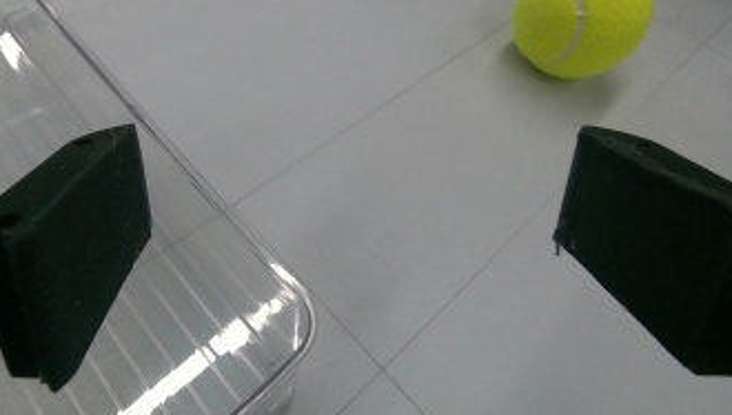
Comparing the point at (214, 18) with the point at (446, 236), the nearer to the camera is the point at (446, 236).
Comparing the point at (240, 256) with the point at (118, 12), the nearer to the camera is the point at (240, 256).
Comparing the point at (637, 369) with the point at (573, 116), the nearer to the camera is the point at (637, 369).
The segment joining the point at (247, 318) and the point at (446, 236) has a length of 0.092 metres.
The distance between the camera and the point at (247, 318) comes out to 0.178 metres.
